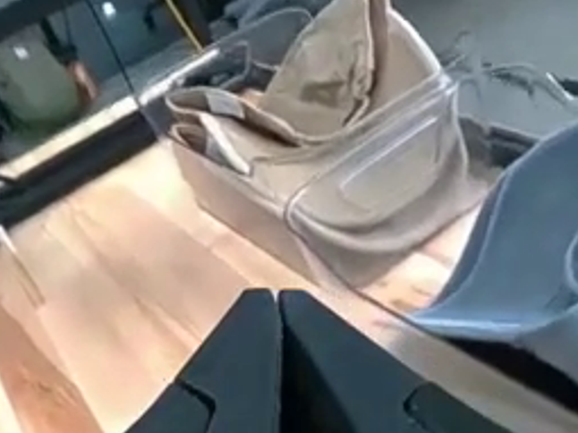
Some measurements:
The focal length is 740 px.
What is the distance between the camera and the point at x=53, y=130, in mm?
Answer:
The depth is 3615 mm.
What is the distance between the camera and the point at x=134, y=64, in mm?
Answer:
The depth is 3897 mm.
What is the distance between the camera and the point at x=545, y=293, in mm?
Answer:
The depth is 373 mm.
